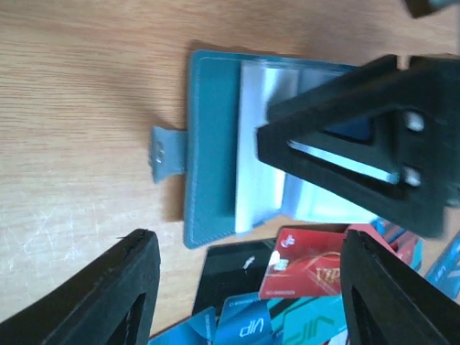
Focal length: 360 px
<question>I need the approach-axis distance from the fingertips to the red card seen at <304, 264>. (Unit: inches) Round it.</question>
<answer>5 inches</answer>
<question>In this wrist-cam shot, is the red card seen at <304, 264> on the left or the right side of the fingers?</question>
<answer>right</answer>
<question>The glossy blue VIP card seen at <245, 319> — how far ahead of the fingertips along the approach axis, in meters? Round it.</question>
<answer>0.09 meters</answer>
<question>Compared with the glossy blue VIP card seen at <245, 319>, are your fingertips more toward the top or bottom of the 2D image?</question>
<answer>top</answer>
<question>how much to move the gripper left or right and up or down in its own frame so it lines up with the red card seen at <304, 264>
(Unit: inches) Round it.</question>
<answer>2 inches right and 6 inches down</answer>
